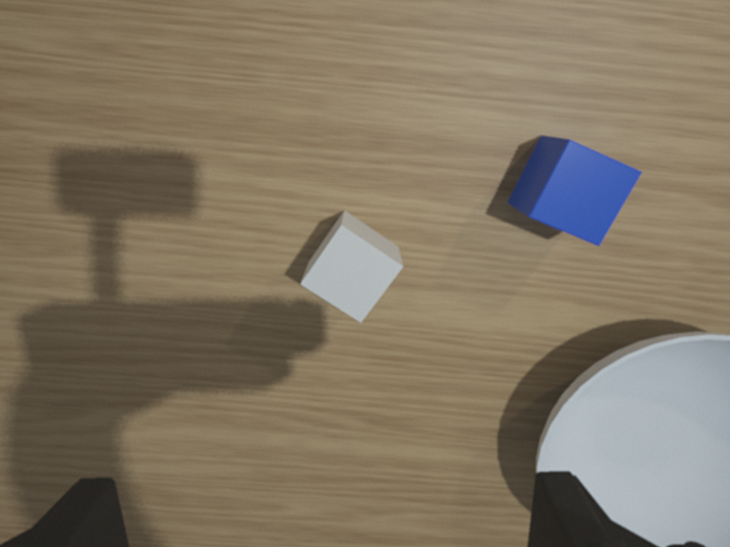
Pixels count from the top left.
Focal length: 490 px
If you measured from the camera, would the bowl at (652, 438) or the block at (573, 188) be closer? the block
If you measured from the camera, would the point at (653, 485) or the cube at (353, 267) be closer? the cube at (353, 267)
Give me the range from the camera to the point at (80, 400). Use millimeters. 358 millimeters
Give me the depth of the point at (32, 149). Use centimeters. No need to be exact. 30 centimeters
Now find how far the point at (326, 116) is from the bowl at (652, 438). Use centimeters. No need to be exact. 32 centimeters
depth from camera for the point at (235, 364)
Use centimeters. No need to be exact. 35 centimeters
